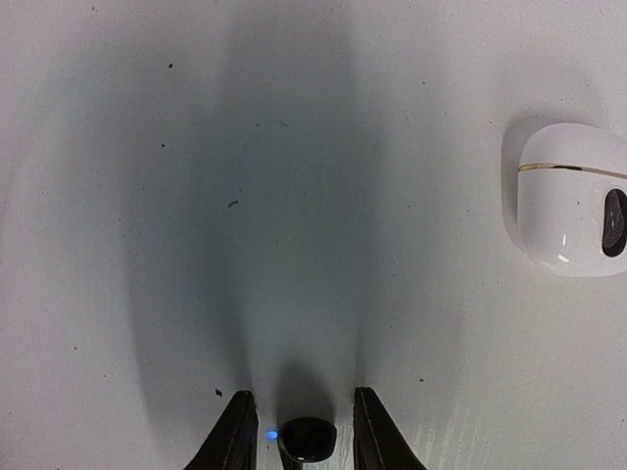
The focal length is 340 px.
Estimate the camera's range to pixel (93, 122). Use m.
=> Roughly 0.094 metres.
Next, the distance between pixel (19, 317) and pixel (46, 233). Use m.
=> Close to 0.042 metres.
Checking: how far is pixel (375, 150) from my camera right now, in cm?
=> 9.2 centimetres or so.
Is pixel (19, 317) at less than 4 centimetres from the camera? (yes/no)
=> no
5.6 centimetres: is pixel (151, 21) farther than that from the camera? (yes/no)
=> yes
